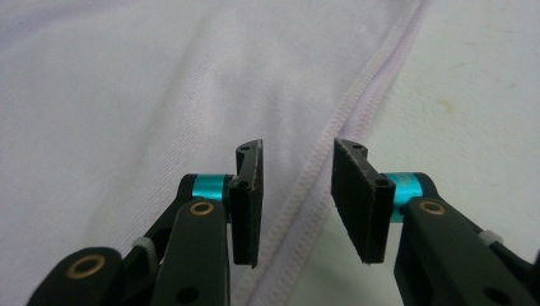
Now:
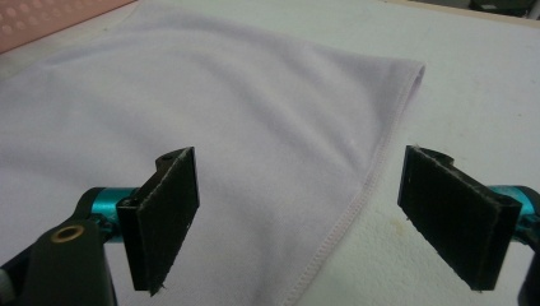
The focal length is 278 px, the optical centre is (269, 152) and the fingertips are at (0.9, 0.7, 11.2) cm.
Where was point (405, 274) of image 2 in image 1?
[463, 148]
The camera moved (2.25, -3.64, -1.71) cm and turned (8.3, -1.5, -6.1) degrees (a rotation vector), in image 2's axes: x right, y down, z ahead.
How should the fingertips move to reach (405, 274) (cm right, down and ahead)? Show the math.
Same point in image 1: (463, 148)
Lens distortion: small
Without the rotation = (463, 148) rotated by (-8.3, 1.5, 6.1) degrees = (474, 211)
Parallax in x = 474 - 405 = 69 px
Pixels from centre = 474 - 269 = 205 px
Depth = (focal length * move right - pixels from centre * move ahead) / parallax = (278 * 2.25 - 205 * (-1.71)) / 69 = (625.5 - (-350.55)) / 69 = 976.05 / 69 = 14.1 cm
Right of the camera = (x - centre x) * depth / focal length = (405 - 269) * 14.1 / 278 = 6.9 cm
Down from the camera = (y - centre y) * depth / focal length = (274 - 152) * 14.1 / 278 = 6.2 cm
Offset = (right, down, depth) - fingertips = (6.9, 6.2, 14.1) - (0.9, 0.7, 11.2) = (6.0, 5.5, 2.9) cm
Would the fingertips close on that exact spot? no
